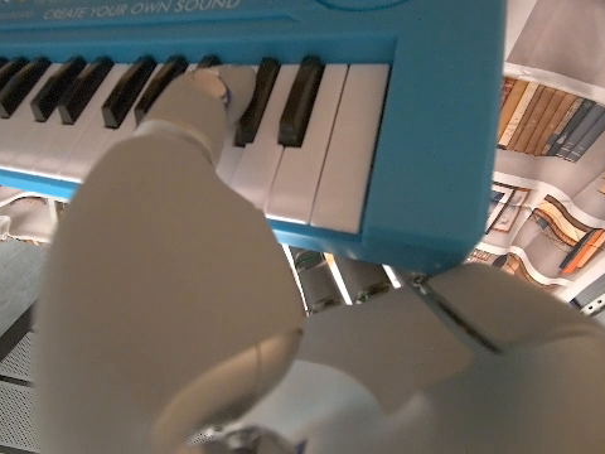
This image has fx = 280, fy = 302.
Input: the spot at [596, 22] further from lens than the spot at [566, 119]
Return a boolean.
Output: False
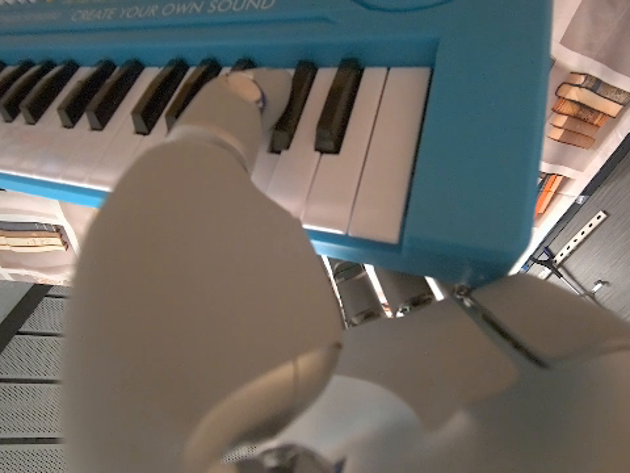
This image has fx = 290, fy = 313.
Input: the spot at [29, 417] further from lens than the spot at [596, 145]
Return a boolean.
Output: True
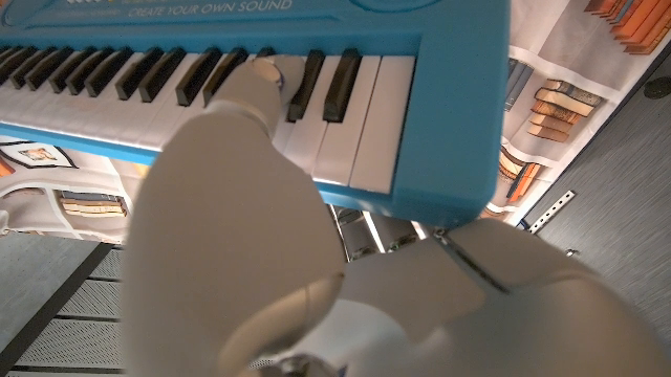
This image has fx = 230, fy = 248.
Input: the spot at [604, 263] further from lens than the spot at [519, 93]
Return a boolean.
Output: True
